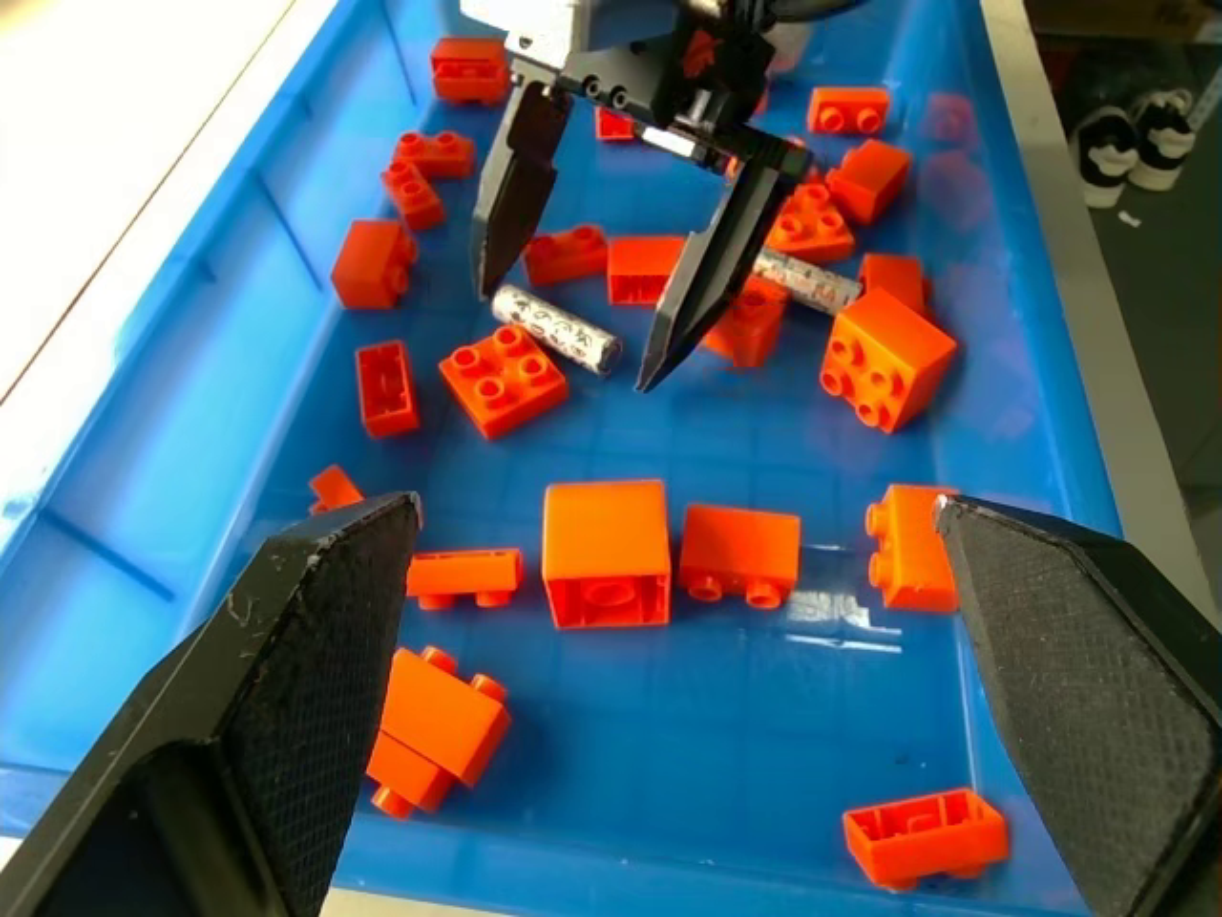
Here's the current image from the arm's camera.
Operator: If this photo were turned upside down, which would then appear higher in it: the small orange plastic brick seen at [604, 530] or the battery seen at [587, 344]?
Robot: the small orange plastic brick
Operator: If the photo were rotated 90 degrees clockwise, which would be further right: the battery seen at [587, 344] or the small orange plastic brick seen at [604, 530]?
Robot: the battery
